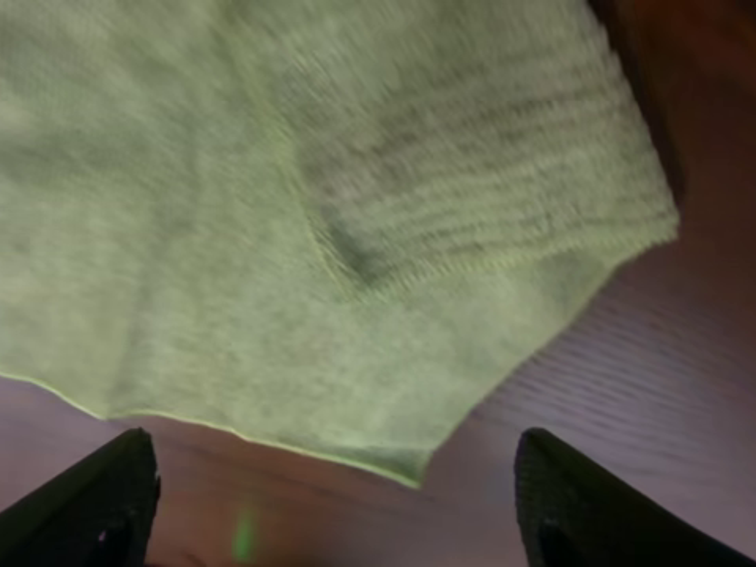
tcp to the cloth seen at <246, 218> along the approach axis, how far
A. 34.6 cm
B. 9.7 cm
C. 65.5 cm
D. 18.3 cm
B.
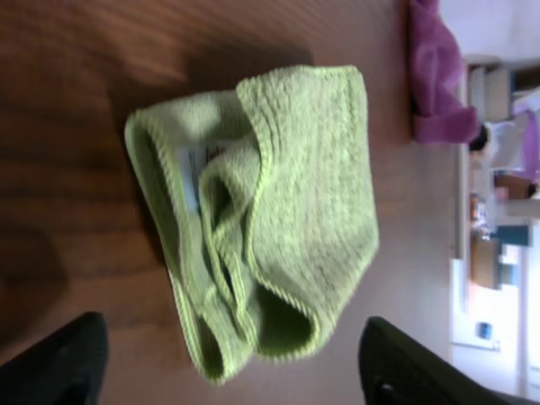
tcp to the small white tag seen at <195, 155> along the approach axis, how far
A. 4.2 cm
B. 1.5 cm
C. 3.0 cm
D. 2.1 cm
A.
